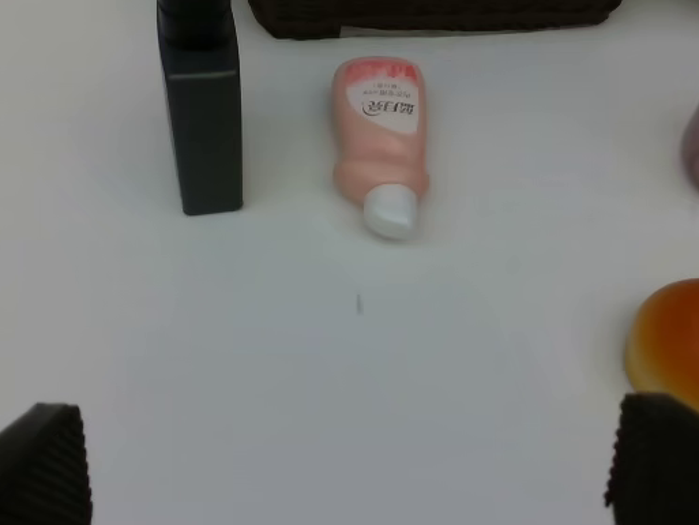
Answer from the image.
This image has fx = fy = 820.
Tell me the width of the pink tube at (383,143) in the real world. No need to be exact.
Best guess: 5 cm.
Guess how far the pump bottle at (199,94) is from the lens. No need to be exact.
Depth: 37 cm.
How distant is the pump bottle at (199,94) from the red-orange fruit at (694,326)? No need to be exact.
About 24 cm.
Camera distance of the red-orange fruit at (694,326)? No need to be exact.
It's roughly 37 cm from the lens.
